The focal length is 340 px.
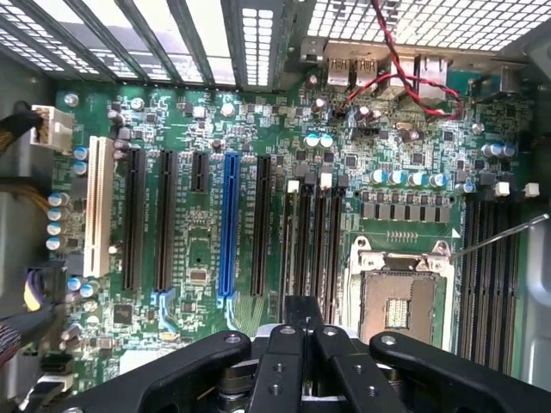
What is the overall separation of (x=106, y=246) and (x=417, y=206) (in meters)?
0.20

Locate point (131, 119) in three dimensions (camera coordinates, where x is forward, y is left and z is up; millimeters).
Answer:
(219, 93, 59)

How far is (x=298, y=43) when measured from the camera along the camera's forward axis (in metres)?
0.20

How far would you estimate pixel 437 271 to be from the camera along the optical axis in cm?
22.6

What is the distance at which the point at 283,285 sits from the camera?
0.22m

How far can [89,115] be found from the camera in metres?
0.22

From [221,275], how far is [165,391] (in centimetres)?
13.0

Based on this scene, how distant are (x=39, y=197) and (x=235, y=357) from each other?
18.0cm

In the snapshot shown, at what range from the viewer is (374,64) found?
21.0cm

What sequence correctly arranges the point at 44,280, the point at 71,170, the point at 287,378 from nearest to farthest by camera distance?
the point at 287,378, the point at 44,280, the point at 71,170

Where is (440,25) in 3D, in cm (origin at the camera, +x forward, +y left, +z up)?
(16.8, -8.3, 9.3)

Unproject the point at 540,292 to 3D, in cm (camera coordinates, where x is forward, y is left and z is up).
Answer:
(22.7, -18.0, -5.6)

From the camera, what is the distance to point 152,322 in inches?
8.74

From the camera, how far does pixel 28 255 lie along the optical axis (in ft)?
0.68

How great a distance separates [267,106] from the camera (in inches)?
8.83

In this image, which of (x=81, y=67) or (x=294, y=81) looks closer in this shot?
(x=81, y=67)

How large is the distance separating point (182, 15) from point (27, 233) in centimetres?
16.1

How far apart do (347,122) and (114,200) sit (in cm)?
16.1

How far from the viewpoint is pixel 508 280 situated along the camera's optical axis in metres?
0.23

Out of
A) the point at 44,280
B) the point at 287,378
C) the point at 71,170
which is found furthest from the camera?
the point at 71,170

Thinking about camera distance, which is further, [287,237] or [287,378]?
[287,237]

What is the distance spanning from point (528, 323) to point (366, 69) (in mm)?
205

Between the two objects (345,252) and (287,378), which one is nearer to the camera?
(287,378)
